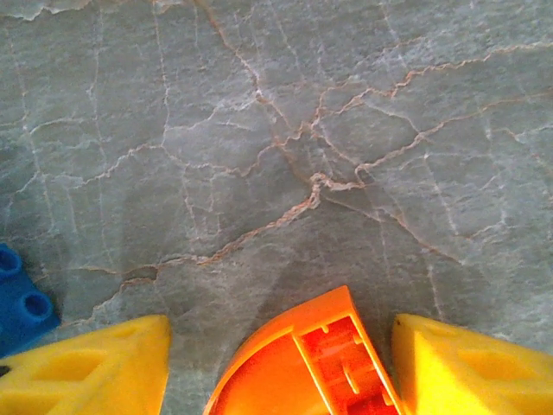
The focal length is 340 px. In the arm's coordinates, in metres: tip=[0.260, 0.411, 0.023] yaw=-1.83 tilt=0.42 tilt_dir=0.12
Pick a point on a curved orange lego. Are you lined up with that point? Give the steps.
Curved orange lego: pixel (294, 363)
Going straight down, the gripper lands at: (281, 331)
Error right in the image ≈ 0.005 m
Error up in the image ≈ -0.007 m
Image right, in the arm's axes = (cos(yaw), sin(yaw)) = (cos(-1.83), sin(-1.83)) = (-0.256, -0.967)
Image up, in the arm's axes = (-sin(yaw), cos(yaw)) = (0.967, -0.256)
Move = error right × image right + error up × image up = 0.005 × (-0.256, -0.967) + (-0.007) × (0.967, -0.256) = (-0.008, -0.003) m
New position = tip + move = (0.260, 0.411) + (-0.008, -0.003) = (0.252, 0.408) m
Distance to move = √((-0.008)² + (-0.003)²) = 0.009 m
Lined up (within 0.02 m)? 0.009 < 0.02, so yes
